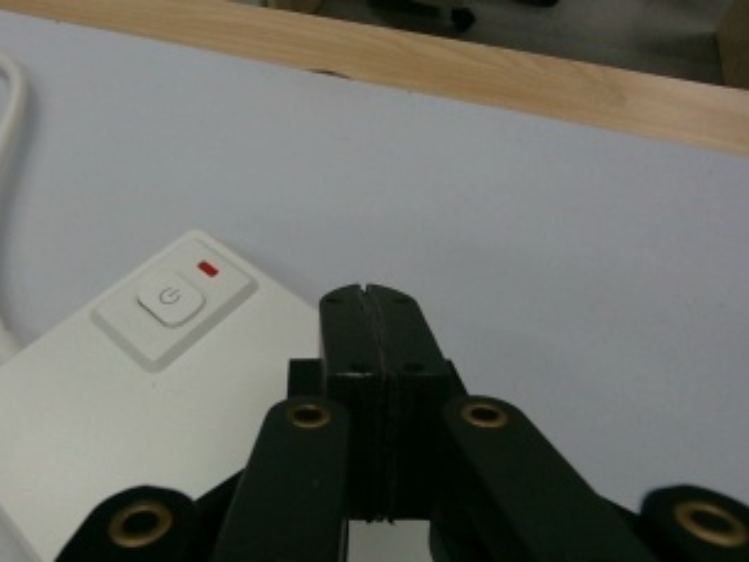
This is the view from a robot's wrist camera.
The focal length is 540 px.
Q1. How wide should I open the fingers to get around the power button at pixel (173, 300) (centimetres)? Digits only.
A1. 1.3

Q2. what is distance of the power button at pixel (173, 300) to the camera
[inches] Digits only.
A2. 5.7

